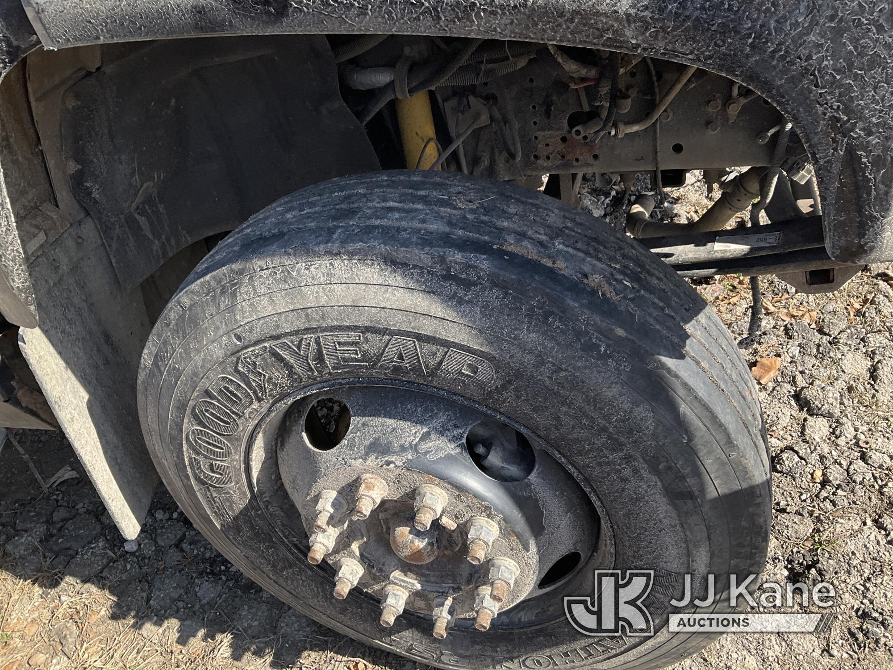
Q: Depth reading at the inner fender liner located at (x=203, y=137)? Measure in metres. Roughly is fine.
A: Its depth is about 1.9 m.
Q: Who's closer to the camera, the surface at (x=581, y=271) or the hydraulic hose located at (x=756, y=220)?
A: I'd say the surface at (x=581, y=271).
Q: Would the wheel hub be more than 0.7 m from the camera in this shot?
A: yes
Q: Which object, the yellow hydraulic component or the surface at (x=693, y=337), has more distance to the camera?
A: The yellow hydraulic component is the more distant one.
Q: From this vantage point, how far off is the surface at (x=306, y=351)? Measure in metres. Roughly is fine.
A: It's 1.5 m away.
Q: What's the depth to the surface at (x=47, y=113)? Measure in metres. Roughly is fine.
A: About 1.7 m from the camera.
